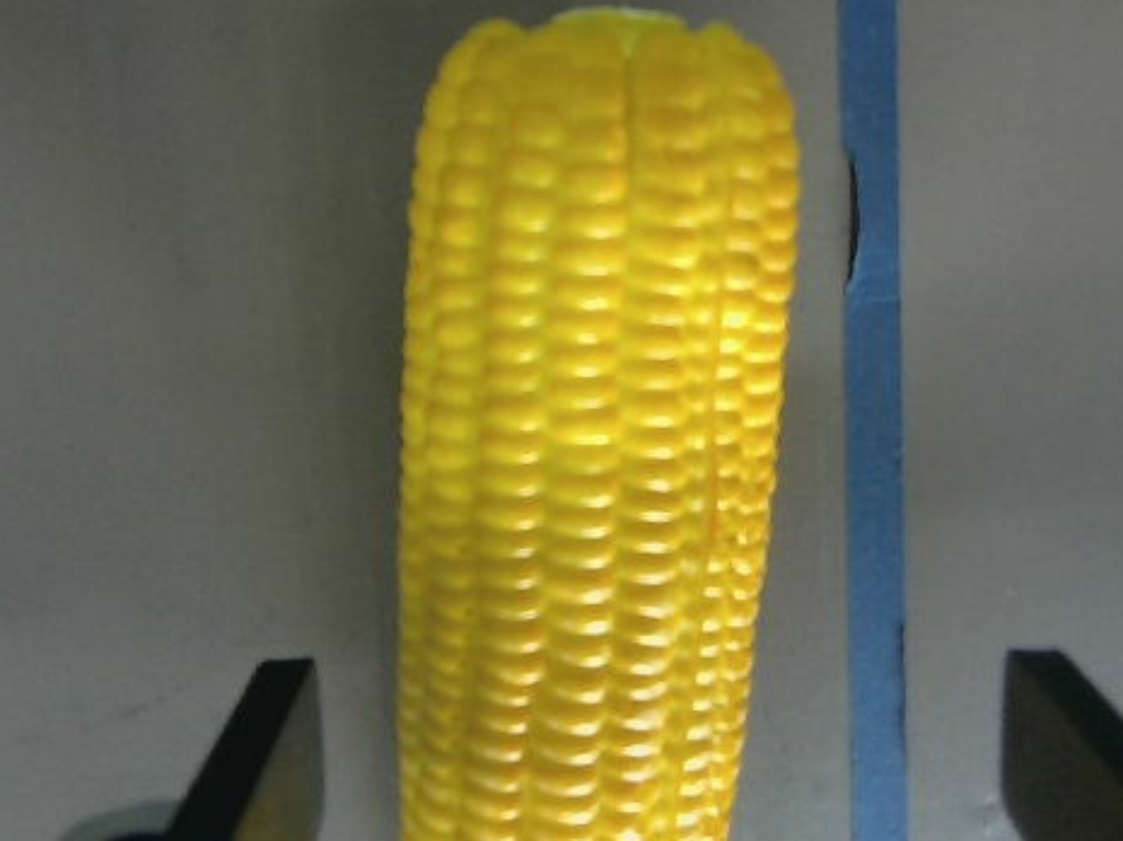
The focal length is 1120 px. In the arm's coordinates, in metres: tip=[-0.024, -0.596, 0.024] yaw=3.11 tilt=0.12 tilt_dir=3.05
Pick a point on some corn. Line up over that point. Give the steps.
Corn: pixel (609, 172)
Going straight down, the gripper lands at: (650, 680)
Offset right in the picture ≈ -0.009 m
Offset up in the picture ≈ 0.074 m
Picture right, in the arm's axes = (cos(yaw), sin(yaw)) = (cos(3.11), sin(3.11)) = (-1.000, 0.032)
Picture up, in the arm's axes = (-sin(yaw), cos(yaw)) = (-0.032, -1.000)
Move = offset right × picture right + offset up × picture up = -0.009 × (-1.000, 0.032) + 0.074 × (-0.032, -1.000) = (0.007, -0.074) m
Goal = tip + move = (-0.024, -0.596) + (0.007, -0.074) = (-0.017, -0.670) m
Distance to move = √(0.007² + (-0.074)²) = 0.074 m
Lined up already (within 0.02 m)? 0.074 ≥ 0.02, so no
